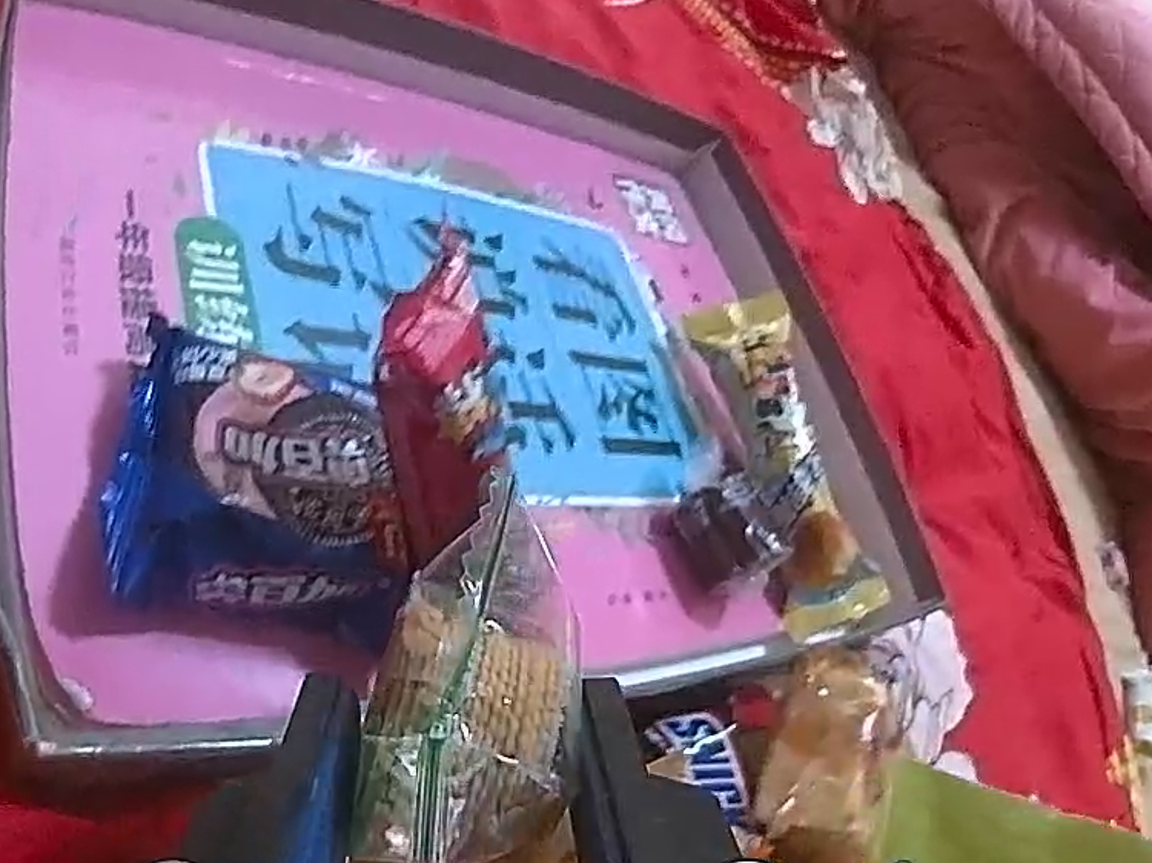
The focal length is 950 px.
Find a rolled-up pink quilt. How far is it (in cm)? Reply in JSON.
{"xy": [1075, 208], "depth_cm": 66.6}
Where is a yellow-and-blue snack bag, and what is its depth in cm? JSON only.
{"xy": [784, 453], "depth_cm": 29.4}
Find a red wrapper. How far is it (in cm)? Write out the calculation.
Position in the image: (438, 376)
Endpoints: (376, 404), (486, 387)
Span in the image = sqrt((486 - 376)**2 + (404 - 387)**2) = 111 px
Physical span ~ 1.9 cm
Depth = focal length * physical span / span in the image = 950 * 1.9 / 111 = 16.3 cm
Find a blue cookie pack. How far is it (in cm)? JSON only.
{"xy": [246, 484], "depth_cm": 17.7}
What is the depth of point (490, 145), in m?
0.332
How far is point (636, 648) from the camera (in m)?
0.252
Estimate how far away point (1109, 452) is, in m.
0.655
